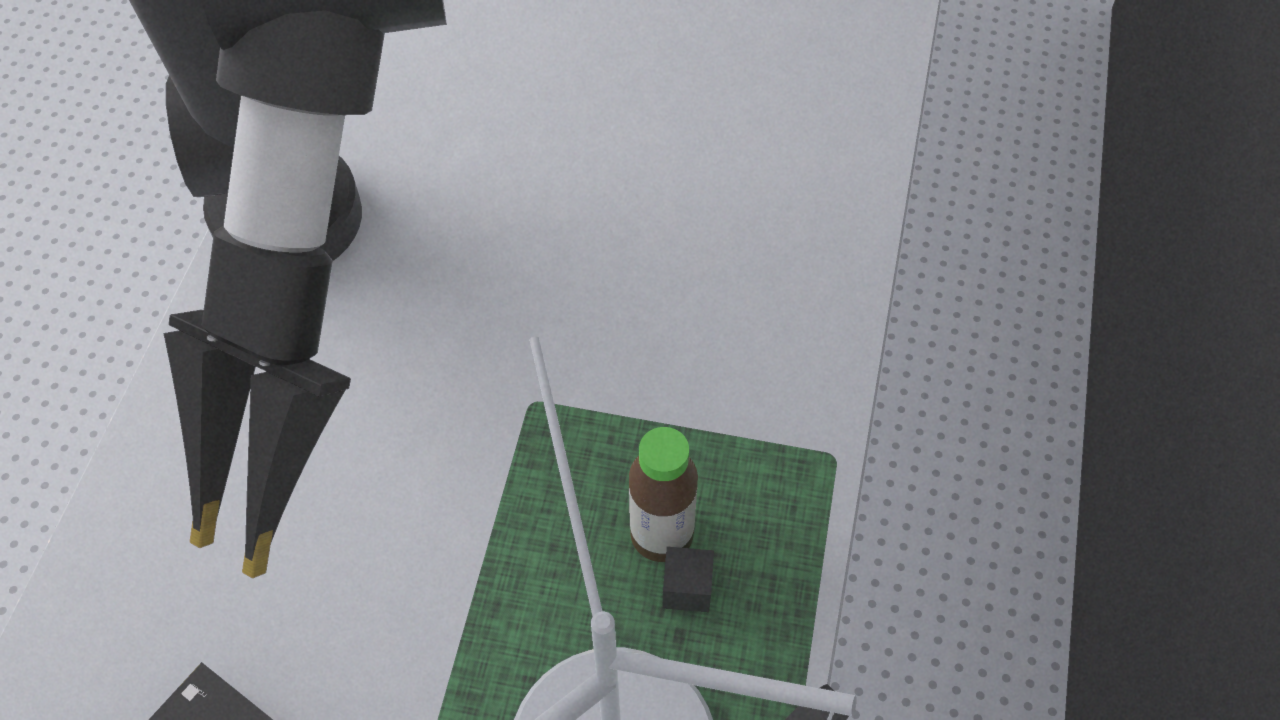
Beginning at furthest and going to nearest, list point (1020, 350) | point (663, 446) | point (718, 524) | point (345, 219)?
point (1020, 350) → point (345, 219) → point (718, 524) → point (663, 446)

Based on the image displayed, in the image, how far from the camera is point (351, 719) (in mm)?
816

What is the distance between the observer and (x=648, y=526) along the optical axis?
2.706 feet

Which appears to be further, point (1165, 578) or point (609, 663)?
point (1165, 578)

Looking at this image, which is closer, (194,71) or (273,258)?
(273,258)

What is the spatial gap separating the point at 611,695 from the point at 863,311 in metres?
0.403

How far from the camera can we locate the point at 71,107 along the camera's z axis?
6.199 ft

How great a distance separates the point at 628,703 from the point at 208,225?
47.9cm

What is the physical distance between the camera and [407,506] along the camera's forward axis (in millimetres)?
892

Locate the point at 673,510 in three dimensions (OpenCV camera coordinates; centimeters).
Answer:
(2.1, 9.3, 80.2)

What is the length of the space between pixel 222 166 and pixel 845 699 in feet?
1.847

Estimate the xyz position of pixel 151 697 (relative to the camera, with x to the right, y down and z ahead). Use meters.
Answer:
(-0.310, 0.214, 0.823)

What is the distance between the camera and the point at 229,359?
0.625m

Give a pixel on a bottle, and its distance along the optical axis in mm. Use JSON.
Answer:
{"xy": [662, 494], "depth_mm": 789}

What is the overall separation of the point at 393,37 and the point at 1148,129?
0.948m

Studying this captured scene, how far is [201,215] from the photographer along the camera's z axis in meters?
1.785

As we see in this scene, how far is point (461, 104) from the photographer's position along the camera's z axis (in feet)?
3.554

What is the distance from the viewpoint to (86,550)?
0.876 meters
